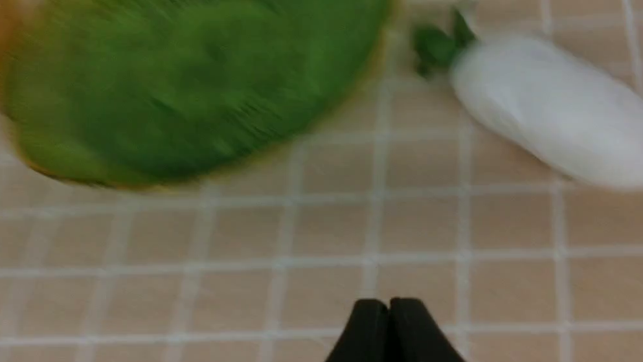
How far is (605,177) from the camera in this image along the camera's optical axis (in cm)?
27.9

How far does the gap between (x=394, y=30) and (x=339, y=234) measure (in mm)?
143

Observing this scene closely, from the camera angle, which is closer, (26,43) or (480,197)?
(480,197)

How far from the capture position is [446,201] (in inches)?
12.26

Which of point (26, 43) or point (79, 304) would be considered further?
point (26, 43)

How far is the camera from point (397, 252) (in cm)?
30.5

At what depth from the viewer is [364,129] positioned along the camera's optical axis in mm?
342

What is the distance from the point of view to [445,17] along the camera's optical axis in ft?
1.213

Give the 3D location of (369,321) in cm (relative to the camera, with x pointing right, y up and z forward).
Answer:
(0.8, -2.5, 10.2)

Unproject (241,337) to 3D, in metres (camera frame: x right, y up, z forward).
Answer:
(-0.041, -0.080, 0.305)

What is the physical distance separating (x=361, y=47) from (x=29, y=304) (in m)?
0.234

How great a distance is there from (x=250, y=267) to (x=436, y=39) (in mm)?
171

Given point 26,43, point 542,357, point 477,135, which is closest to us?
point 542,357

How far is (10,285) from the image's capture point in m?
0.343

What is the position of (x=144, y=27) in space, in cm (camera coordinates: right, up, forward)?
(-11.5, 10.0, 39.7)

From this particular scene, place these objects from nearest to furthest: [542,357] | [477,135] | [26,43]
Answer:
[542,357], [477,135], [26,43]

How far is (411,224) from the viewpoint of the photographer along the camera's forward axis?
1.018 ft

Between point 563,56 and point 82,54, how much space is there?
29.7 centimetres

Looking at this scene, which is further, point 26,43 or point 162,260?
point 26,43

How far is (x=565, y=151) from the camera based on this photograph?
0.914 feet

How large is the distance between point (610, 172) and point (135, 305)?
25.4cm

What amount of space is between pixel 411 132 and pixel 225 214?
11.5 cm

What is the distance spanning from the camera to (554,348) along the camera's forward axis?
0.271 meters
